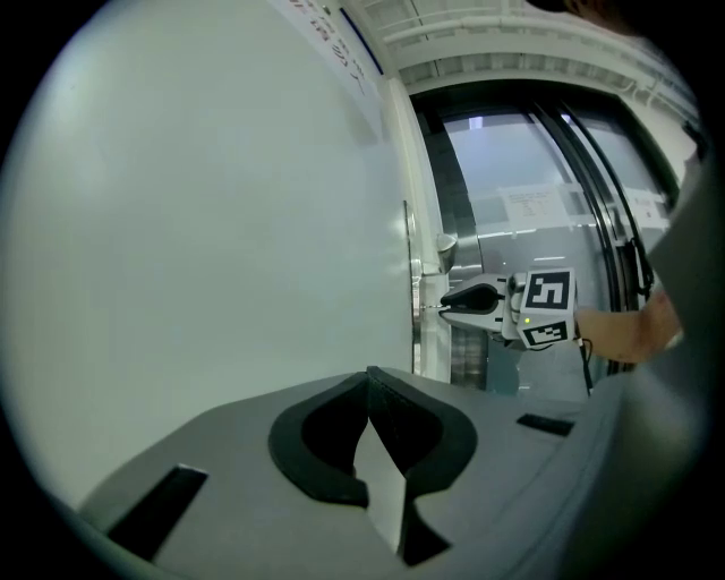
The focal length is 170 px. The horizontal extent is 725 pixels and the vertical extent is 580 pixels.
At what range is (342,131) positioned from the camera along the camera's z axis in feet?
0.406

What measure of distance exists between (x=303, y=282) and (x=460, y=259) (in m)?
0.743

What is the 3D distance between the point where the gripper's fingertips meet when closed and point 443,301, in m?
0.207

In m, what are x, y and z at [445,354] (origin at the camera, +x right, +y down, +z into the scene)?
(0.191, 0.154, 0.357)

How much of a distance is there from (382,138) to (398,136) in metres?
0.196

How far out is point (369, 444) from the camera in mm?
117

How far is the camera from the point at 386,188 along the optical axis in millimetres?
212

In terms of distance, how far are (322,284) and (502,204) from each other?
91.1 centimetres

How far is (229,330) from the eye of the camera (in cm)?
5.2

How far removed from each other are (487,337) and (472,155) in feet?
2.974

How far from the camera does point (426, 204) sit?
366 mm

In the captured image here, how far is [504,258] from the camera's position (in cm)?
59.2

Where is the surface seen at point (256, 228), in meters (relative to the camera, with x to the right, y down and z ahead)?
(-0.045, -0.025, 0.063)

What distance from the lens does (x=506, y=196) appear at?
593 millimetres

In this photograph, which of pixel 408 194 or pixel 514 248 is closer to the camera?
pixel 408 194

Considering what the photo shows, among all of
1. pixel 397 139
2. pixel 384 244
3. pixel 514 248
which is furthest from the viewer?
pixel 514 248

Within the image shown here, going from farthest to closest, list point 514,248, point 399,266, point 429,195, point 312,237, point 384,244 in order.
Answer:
point 514,248
point 429,195
point 399,266
point 384,244
point 312,237

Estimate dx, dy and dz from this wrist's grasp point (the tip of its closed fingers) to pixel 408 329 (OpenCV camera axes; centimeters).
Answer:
(6.0, 0.9, 13.8)

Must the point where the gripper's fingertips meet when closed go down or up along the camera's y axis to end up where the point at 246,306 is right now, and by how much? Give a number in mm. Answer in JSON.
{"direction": "up", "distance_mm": 46}

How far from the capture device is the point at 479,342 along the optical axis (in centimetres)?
59.4

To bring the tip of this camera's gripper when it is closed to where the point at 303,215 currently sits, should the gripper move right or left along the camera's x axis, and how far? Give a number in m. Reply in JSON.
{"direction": "left", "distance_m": 0.041}

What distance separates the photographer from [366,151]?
165 millimetres

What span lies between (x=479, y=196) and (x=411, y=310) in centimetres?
76.6

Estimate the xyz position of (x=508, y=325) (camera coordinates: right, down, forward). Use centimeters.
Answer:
(19.3, 5.1, 18.5)

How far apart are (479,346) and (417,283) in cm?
55.1

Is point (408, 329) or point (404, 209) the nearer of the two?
point (408, 329)

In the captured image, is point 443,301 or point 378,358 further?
point 443,301
